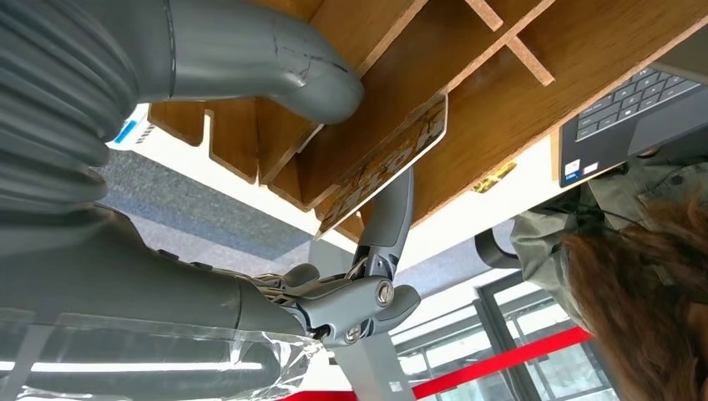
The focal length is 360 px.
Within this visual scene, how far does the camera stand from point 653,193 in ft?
1.998

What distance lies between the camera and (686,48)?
165mm

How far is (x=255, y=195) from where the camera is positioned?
1.111 ft

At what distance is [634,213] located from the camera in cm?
62.0

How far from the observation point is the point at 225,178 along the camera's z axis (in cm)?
31.0

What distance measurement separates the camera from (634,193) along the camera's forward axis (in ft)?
2.055
